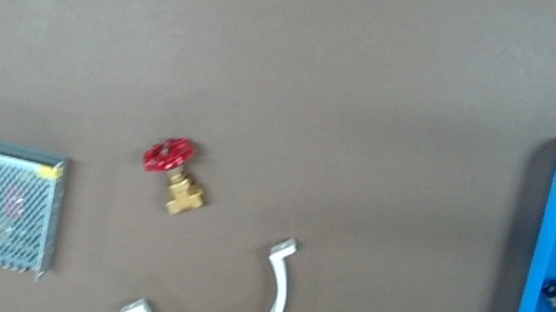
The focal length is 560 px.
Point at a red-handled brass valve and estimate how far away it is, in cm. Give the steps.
Location: (169, 156)
Edge pixels: (164, 142), (184, 209)
Span in the image = √((184 − 164)² + (209 − 142)²) = 70 px
Real span ≈ 7.1 cm
Distance = focal length × real span / span in the image = 560 × 7.1 / 70 = 56.8 cm
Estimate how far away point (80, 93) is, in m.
0.58
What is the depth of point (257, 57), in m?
0.56
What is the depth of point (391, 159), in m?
0.56
